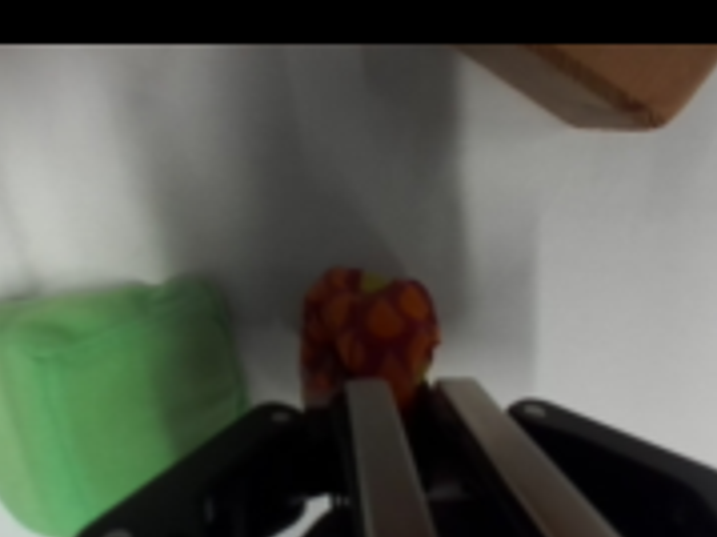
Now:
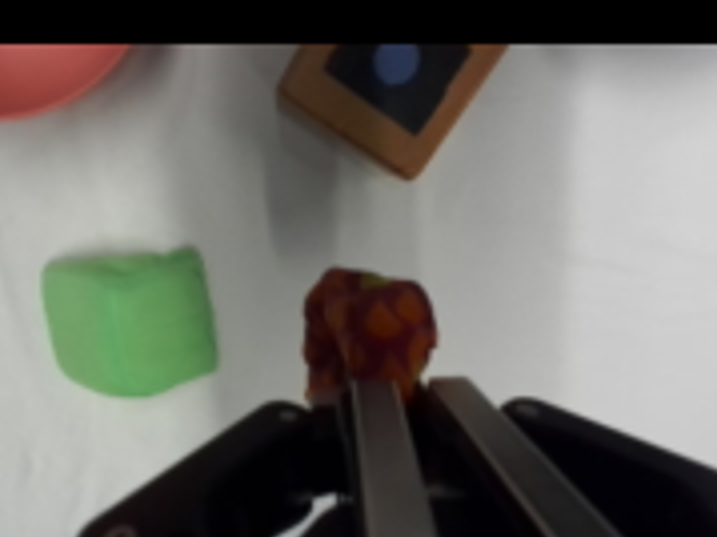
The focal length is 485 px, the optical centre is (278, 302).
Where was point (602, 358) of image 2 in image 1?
out of view
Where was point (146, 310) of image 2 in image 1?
[124, 402]
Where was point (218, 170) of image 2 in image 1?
[247, 132]
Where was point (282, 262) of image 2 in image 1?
hidden
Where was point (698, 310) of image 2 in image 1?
out of view
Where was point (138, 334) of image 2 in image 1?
[112, 446]
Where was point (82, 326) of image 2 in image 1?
[10, 433]
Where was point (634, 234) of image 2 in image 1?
out of view
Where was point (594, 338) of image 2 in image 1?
out of view
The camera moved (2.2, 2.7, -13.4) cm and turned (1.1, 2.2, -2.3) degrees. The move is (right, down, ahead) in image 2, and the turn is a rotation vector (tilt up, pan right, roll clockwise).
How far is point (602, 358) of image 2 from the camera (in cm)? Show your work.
In image 1: out of view, so can't triangulate
Estimated depth ≈ 33.6 cm
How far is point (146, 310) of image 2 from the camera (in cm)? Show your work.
In image 1: (124, 402)
Lens distortion: small
With the camera's turn undone = (124, 402) rotated by (-1.1, -2.2, 2.3) degrees = (98, 406)
Disparity in y = 406 - 310 = 96 px
Pixels from centre = 406 - 302 = 104 px
Depth = (focal length × move down - pixels from centre × move ahead) / disparity = (485 × 2.7 - 104 × (-13.4)) / 96 = (1309.5 - (-1393.6)) / 96 = 2703.1 / 96 = 28.2 cm
